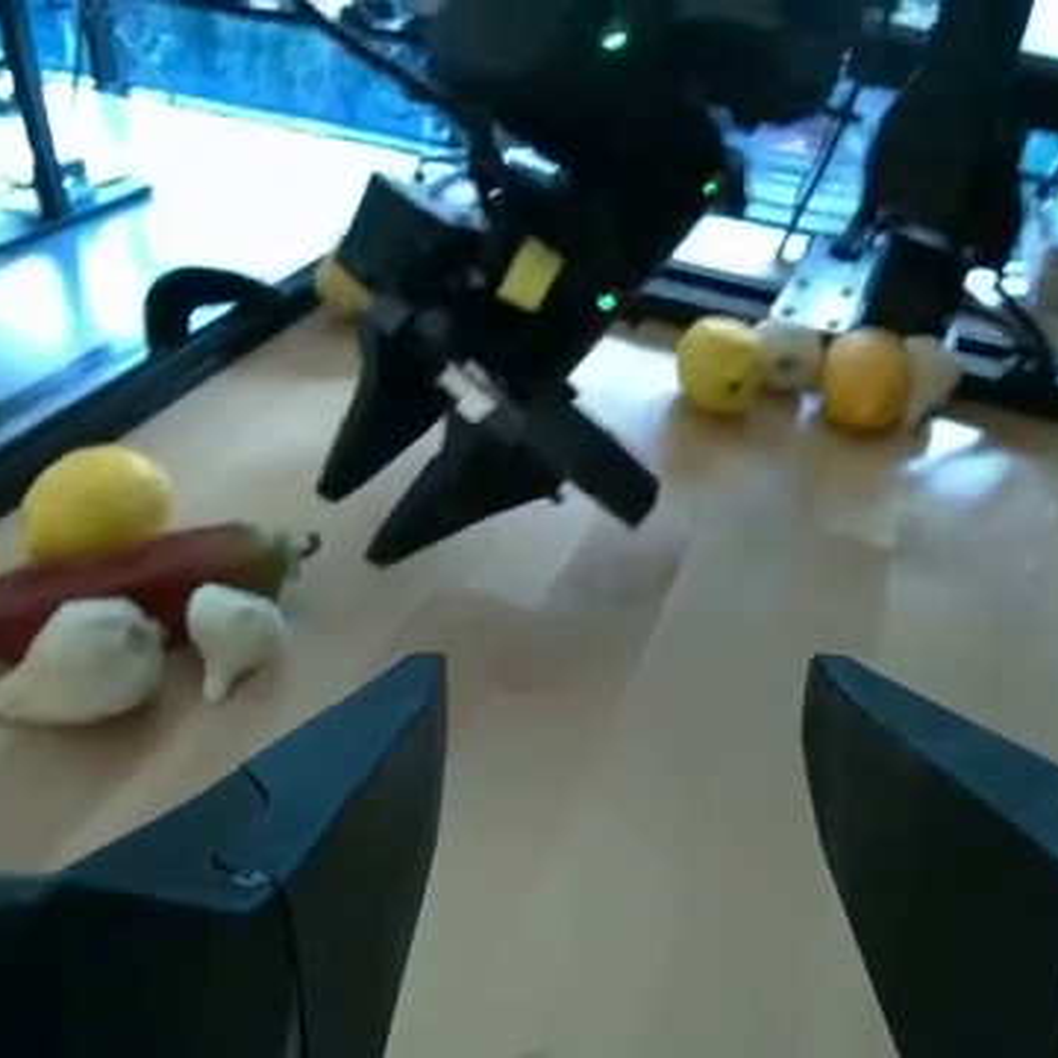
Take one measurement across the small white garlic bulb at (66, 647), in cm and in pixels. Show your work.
Real size: about 4.1 cm
Endpoints: (66, 603), (66, 724)
Apparent size = 724 - 603 = 121 px
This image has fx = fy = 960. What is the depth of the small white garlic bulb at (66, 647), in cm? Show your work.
Distance from the camera = focal length * real size / apparent size = 960 * 4.1 / 121 = 32.5 cm
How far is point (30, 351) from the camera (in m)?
2.241
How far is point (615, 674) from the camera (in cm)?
38.5
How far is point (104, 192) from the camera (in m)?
2.992
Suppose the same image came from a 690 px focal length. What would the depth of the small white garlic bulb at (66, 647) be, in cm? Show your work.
Distance from the camera = focal length * real size / apparent size = 690 * 4.1 / 121 = 23.4 cm
